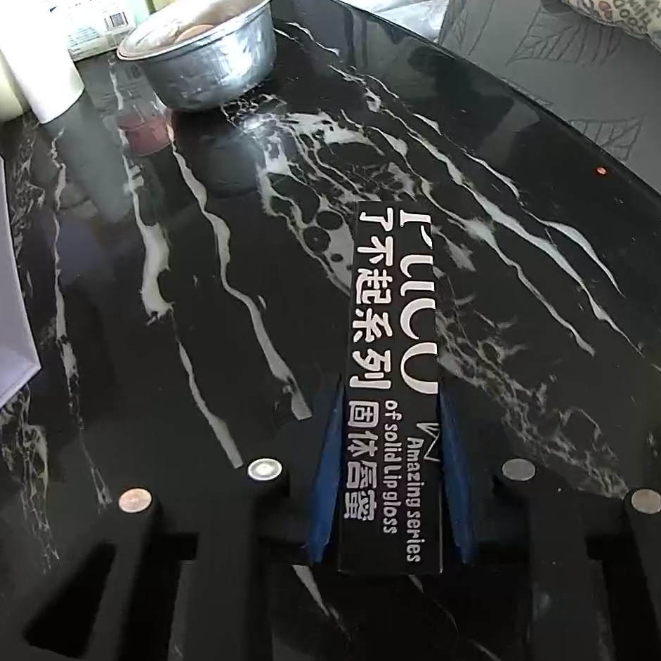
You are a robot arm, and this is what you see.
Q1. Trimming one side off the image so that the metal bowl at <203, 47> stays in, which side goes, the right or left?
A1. Right.

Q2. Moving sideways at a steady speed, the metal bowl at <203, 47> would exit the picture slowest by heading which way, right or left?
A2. Right.

